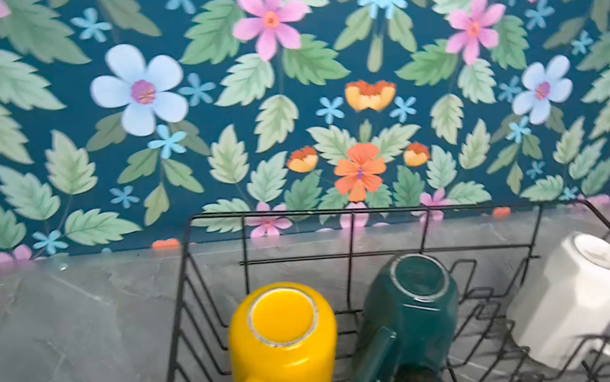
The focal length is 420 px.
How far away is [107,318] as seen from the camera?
1.496 feet

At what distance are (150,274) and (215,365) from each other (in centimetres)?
14.8

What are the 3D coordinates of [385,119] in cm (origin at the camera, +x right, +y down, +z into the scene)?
(10.4, -8.4, 53.2)

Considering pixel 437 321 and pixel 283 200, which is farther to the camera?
pixel 283 200

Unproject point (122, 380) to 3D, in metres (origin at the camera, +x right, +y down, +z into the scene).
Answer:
(-0.167, 0.165, 0.403)

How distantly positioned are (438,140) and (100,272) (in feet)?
1.457

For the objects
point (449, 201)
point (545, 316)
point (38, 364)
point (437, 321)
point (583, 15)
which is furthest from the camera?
point (449, 201)

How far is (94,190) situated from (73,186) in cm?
2.1

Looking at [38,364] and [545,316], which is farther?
[38,364]

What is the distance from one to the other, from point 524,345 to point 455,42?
32.9 cm

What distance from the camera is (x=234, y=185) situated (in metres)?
0.541

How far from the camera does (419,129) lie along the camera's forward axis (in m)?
0.550

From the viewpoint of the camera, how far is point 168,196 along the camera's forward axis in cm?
53.2

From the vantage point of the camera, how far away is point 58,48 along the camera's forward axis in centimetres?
43.0

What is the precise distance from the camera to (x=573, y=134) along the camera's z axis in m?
0.602

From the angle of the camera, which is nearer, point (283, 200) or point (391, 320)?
point (391, 320)

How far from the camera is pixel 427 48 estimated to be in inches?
19.41

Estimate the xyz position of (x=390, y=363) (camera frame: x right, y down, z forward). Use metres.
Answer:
(0.068, 0.128, 0.321)

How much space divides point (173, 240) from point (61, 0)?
10.69 inches

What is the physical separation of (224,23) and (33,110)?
0.672 feet

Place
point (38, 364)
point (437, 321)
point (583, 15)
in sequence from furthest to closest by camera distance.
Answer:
point (583, 15) → point (38, 364) → point (437, 321)

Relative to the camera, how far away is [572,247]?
0.354 meters

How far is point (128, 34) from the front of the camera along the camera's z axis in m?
0.433
